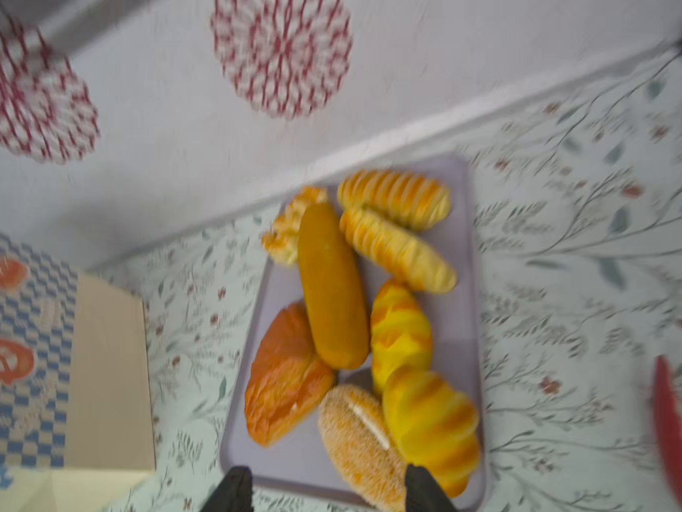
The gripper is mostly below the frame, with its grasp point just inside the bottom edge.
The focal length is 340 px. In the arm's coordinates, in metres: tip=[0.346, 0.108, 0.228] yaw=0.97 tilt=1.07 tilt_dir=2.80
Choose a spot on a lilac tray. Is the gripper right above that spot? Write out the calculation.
Lilac tray: pixel (461, 323)
Where the gripper would land: (446, 499)
Offset right in the picture ≈ 0.039 m
Offset up in the picture ≈ 0.139 m
Picture right, in the arm's axes = (cos(yaw), sin(yaw)) = (cos(0.97), sin(0.97)) = (0.565, 0.825)
Picture up, in the arm's axes = (-sin(yaw), cos(yaw)) = (-0.825, 0.565)
Move = offset right * picture right + offset up * picture up = 0.039 * (0.565, 0.825) + 0.139 * (-0.825, 0.565) = (-0.093, 0.111) m
New position = tip + move = (0.346, 0.108) + (-0.093, 0.111) = (0.253, 0.219) m
Length of the move = sqrt((-0.093)^2 + 0.111^2) = 0.145 m
Lined up (within 0.02 m)? 0.145 >= 0.02, so no
